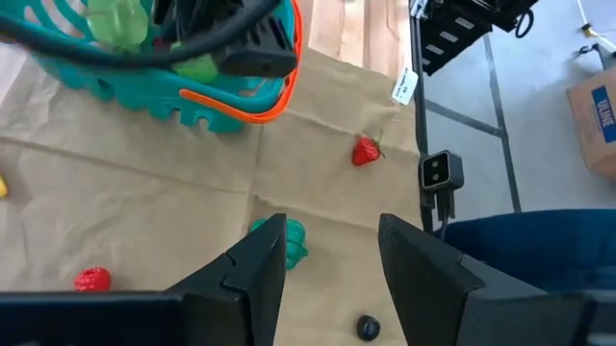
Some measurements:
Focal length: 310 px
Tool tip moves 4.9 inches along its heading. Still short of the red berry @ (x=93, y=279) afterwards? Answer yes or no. No
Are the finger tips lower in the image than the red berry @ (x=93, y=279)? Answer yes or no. No
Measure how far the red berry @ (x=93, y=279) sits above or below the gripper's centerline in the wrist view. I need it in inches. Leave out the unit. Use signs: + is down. +3.9
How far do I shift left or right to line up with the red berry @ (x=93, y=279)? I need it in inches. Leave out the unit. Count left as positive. +6.8
